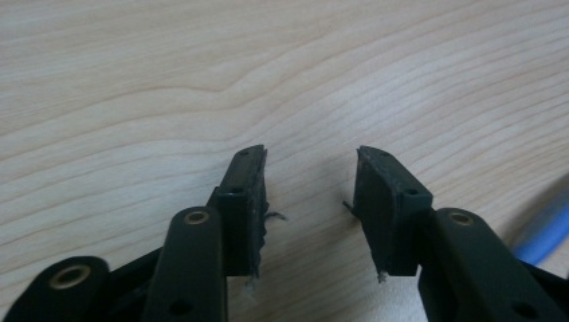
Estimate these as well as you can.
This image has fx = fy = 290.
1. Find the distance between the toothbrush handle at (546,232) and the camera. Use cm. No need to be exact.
10
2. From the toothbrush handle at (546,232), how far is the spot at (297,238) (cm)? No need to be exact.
9
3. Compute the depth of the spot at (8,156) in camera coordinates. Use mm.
115
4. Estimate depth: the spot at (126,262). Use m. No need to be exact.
0.10
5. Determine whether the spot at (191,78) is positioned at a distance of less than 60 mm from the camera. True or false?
false
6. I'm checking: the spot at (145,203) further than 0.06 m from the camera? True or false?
true
